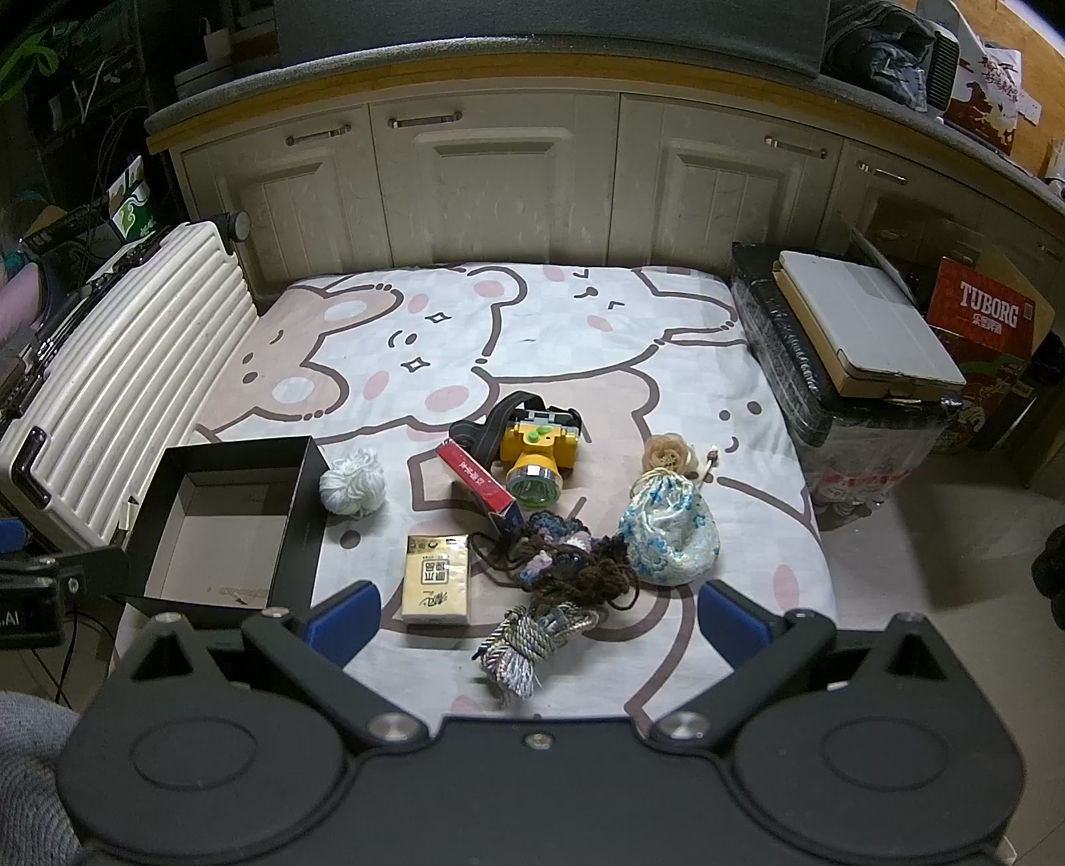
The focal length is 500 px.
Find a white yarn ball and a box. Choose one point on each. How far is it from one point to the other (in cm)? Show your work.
White yarn ball: at (353, 488), depth ≈ 42.7 cm
Box: at (231, 518), depth ≈ 45.2 cm
Offset in the image plane ≈ 16.5 cm
Depth offset = 45.2 − 42.7 = 2.5 cm
Straight-line distance = √(offset in the image plane² + depth offset²) = √(16.5² + 2.5²) = 16.7 cm
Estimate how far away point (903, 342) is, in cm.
46.3
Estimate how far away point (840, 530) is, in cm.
64.3
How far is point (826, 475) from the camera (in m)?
0.558
